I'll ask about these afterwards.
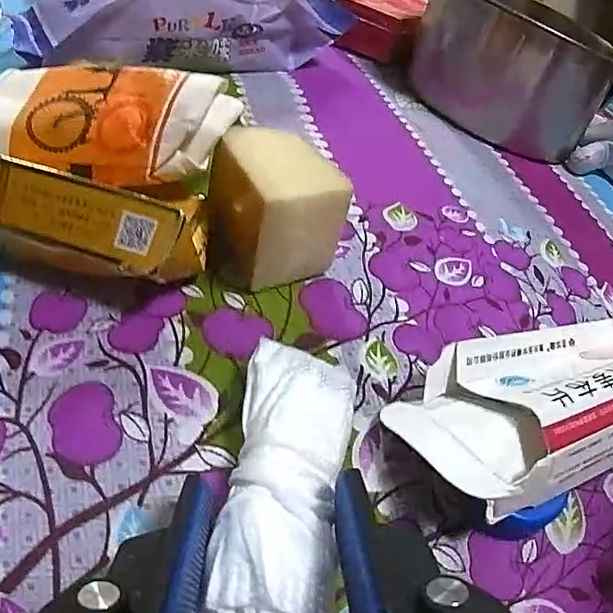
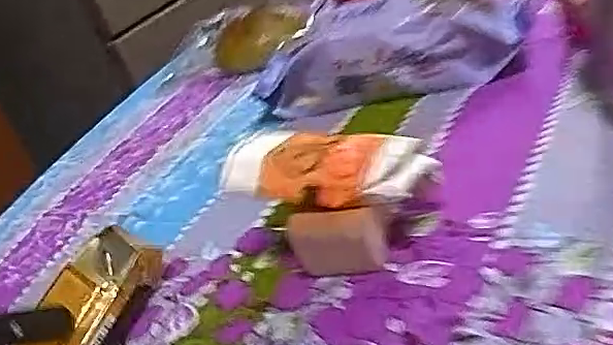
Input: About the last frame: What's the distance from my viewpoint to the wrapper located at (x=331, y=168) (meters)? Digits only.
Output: 0.288
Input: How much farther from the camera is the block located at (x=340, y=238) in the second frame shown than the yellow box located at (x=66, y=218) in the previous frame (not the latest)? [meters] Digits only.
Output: 0.138
